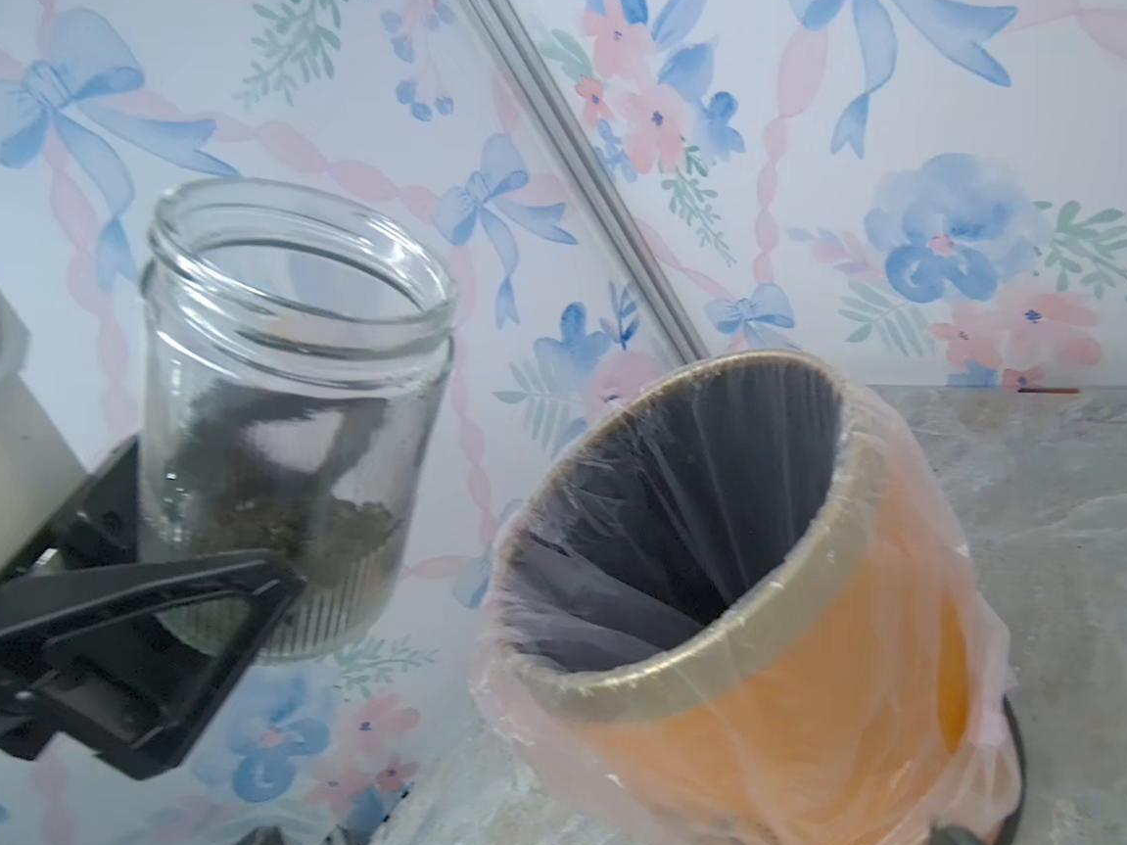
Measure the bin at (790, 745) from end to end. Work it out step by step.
Actual size ≈ 23.2 cm
Edges: (659, 844), (913, 436)
Size in pixels = sqrt((913 - 659)^2 + (844 - 436)^2) = 481 px
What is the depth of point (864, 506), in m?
0.28
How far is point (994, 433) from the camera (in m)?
0.60
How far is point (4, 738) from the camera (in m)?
0.21
